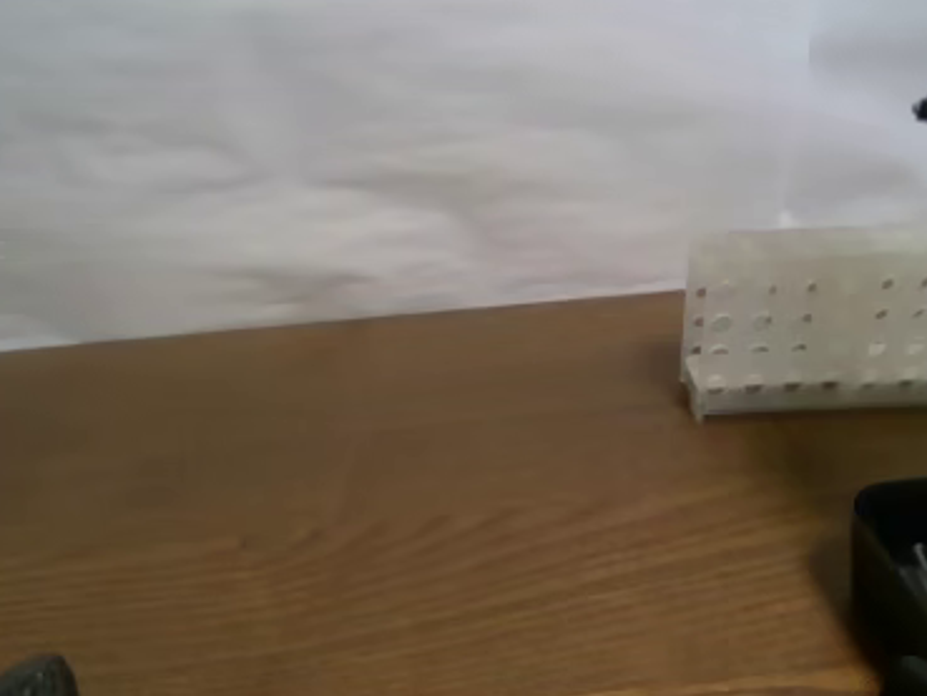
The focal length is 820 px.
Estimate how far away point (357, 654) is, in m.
0.336
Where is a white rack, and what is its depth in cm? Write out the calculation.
Pixel: (815, 330)
Endpoints: (818, 230), (825, 409)
Span in the image = √((825 − 818)² + (409 − 230)²) = 179 px
Actual span ≈ 10.5 cm
Distance from the camera = focal length × actual span / span in the image = 820 × 10.5 / 179 = 48.1 cm
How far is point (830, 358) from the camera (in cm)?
47.3
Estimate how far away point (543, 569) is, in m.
0.374
